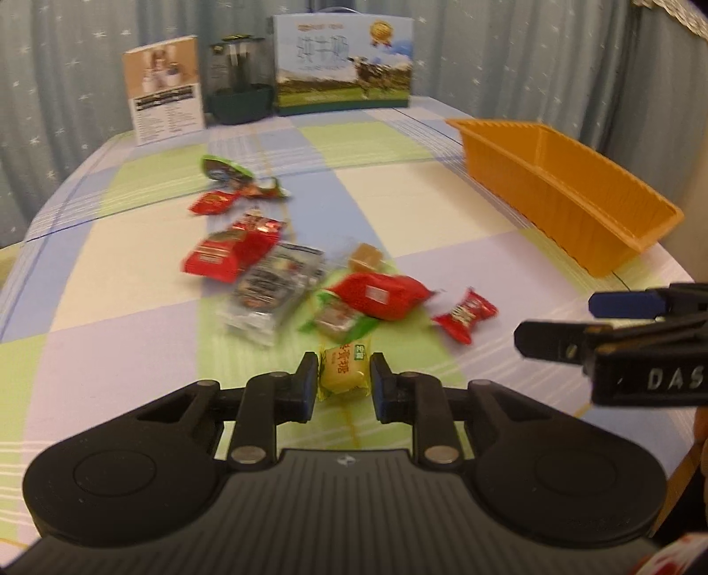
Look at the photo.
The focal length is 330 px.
Who's farther from the camera here, the surface at <302, 8> or the surface at <448, 162>?
=> The surface at <302, 8>
Range to the surface at <352, 429>?
=> 160 mm
What distance is the surface at <268, 63> from the camera at?
=> 500 mm
depth from camera for the surface at <496, 518>
=> 41 mm
how far away is the surface at <87, 337> from the camera in this shot
=> 191 mm
i need the depth for the surface at <75, 343>
=> 186 mm
What is the direct line distance between the surface at <75, 343> and the surface at <496, 518>?
=> 274 mm
